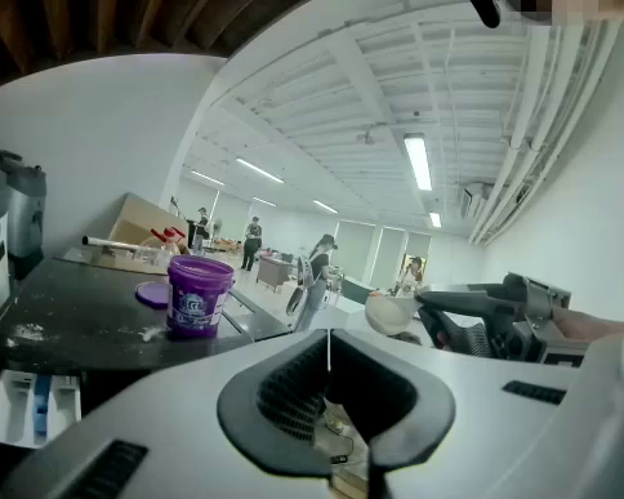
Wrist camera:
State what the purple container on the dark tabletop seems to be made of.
Plastic
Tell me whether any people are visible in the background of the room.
Yes, several people
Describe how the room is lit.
Brightly, by ceiling strip lights
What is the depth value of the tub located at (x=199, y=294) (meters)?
approx. 0.41 m
